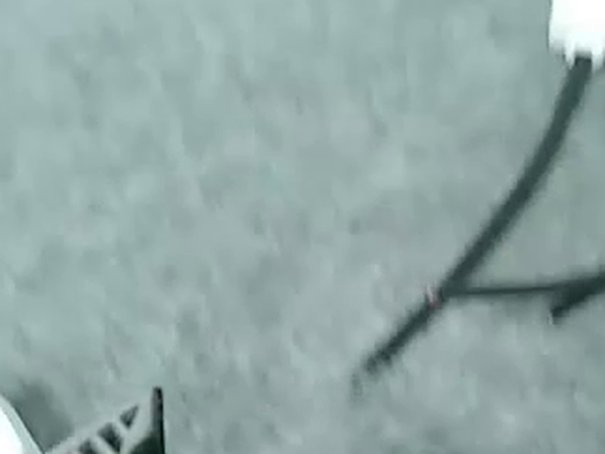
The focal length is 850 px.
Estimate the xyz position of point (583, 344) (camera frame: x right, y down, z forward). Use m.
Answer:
(0.063, 0.026, 0.197)

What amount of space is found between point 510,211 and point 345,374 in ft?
0.195

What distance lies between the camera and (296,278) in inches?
8.34

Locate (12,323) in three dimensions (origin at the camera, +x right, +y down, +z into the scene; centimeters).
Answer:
(-7.4, 2.5, 21.1)

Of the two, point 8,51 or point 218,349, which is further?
point 8,51

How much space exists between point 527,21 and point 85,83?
0.428 ft

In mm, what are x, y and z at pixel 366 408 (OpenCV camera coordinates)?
(14, 41, 193)

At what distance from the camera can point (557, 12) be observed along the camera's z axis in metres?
0.240

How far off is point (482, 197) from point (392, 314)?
0.040 metres

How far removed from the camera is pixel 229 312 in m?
0.208

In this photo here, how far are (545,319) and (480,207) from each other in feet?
0.112

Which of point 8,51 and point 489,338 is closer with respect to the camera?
point 489,338

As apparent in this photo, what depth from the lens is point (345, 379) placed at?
0.645ft

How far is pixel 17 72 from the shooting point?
258 millimetres

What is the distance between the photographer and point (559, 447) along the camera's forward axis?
0.185 metres

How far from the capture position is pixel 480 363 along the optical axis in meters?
0.196

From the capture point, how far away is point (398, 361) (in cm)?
19.8

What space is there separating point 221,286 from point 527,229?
77 millimetres

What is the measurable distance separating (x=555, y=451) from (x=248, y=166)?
105 mm

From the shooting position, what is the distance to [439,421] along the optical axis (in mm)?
190
